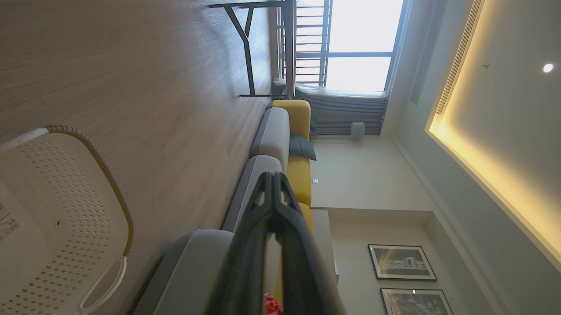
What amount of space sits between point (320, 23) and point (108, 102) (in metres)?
3.729

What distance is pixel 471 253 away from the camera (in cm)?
212.6

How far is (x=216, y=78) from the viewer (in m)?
1.303

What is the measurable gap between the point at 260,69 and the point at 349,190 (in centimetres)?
200.9

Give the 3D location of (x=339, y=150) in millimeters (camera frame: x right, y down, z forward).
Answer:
(1082, 4, 3821)

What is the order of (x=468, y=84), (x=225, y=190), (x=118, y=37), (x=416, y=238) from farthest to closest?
1. (x=416, y=238)
2. (x=468, y=84)
3. (x=225, y=190)
4. (x=118, y=37)

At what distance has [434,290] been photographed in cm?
217.3

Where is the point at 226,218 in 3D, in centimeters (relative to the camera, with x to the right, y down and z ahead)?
(-34.6, 45.6, 143.8)

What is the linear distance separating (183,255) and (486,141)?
9.129ft

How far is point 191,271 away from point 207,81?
94.0cm

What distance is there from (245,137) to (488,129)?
237.9 centimetres

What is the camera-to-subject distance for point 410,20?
305.5cm

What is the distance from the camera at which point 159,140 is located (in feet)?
2.590

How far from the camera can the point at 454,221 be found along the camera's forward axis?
7.990 feet

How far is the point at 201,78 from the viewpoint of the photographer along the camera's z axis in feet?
3.657

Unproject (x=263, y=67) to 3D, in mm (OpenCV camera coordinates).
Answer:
(-191, -1085, 2792)

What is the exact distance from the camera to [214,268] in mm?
675

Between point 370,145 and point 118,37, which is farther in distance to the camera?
point 370,145

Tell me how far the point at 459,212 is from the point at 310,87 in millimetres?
2884

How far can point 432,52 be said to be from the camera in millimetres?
3045

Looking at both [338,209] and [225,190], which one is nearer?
[225,190]

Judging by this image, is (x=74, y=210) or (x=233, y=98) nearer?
(x=74, y=210)

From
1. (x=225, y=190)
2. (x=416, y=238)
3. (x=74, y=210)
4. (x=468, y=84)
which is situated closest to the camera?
(x=74, y=210)
